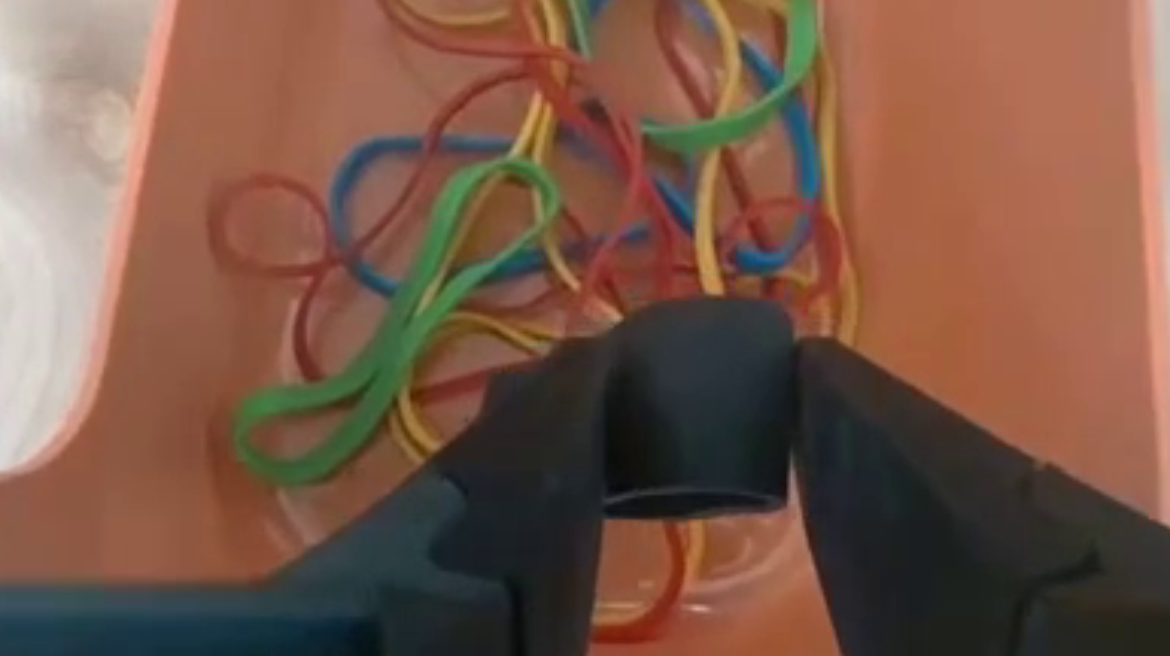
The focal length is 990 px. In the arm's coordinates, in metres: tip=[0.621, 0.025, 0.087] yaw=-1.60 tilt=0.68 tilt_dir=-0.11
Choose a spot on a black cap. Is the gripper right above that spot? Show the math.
Black cap: at (700, 378)
Where the gripper would land: (685, 408)
Error right in the image ≈ 0.000 m
Error up in the image ≈ 0.001 m
Image right, in the arm's axes = (cos(yaw), sin(yaw)) = (cos(-1.60), sin(-1.60)) = (-0.029, -1.000)
Image up, in the arm's axes = (-sin(yaw), cos(yaw)) = (1.000, -0.029)
Move = error right × image right + error up × image up = 0.000 × (-0.029, -1.000) + 0.001 × (1.000, -0.029) = (0.001, 0.000) m
New position = tip + move = (0.621, 0.025) + (0.001, 0.000) = (0.622, 0.025) m
Length of the move = √(0.001² + 0.000²) = 0.001 m
Lined up (within 0.02 m)? 0.001 < 0.02, so yes
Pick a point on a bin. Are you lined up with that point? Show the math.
Bin: at (165, 150)
Where the gripper would land: (685, 408)
Error right in the image ≈ -0.074 m
Error up in the image ≈ 0.044 m
Image right, in the arm's axes = (cos(yaw), sin(yaw)) = (cos(-1.60), sin(-1.60)) = (-0.029, -1.000)
Image up, in the arm's axes = (-sin(yaw), cos(yaw)) = (1.000, -0.029)
Move = error right × image right + error up × image up = -0.074 × (-0.029, -1.000) + 0.044 × (1.000, -0.029) = (0.046, 0.073) m
New position = tip + move = (0.621, 0.025) + (0.046, 0.073) = (0.667, 0.098) m
Length of the move = √(0.046² + 0.073²) = 0.086 m
Lined up (within 0.02 m)? 0.086 ≥ 0.02, so no
